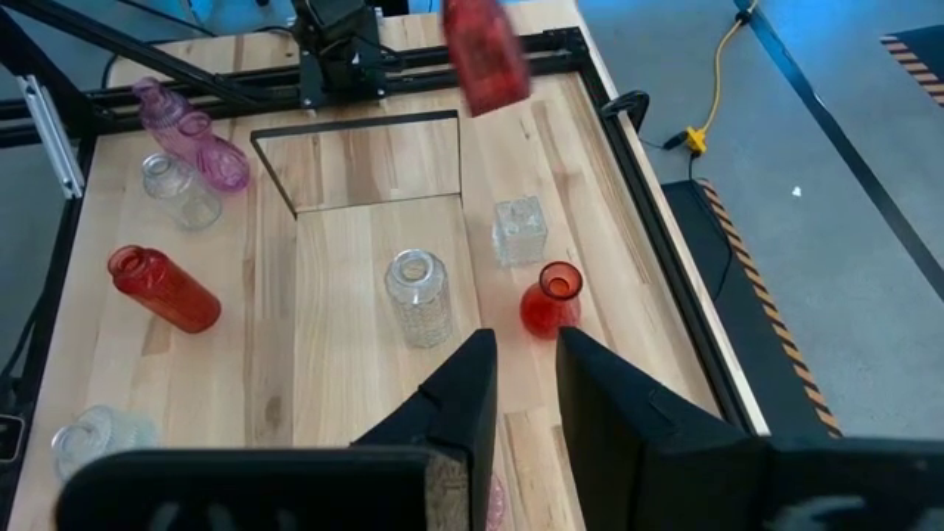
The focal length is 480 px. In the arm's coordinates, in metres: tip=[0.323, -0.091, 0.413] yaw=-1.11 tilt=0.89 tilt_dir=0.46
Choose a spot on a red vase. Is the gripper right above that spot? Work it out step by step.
Red vase: at (549, 300)
Going straight down, the gripper lands at: (490, 497)
Gap right in the picture ≈ 0.058 m
Gap up in the picture ≈ 0.171 m
Picture right, in the arm's axes = (cos(yaw), sin(yaw)) = (cos(-1.11), sin(-1.11)) = (0.445, -0.896)
Picture up, in the arm's axes = (-sin(yaw), cos(yaw)) = (0.896, 0.445)
Move = gap right · picture right + gap up · picture up = 0.058 · (0.445, -0.896) + 0.171 · (0.896, 0.445) = (0.179, 0.024) m
Goal = tip + move = (0.323, -0.091) + (0.179, 0.024) = (0.502, -0.067) m
Length of the move = √(0.179² + 0.024²) = 0.181 m
Lined up (within 0.02 m)? 0.181 ≥ 0.02, so no
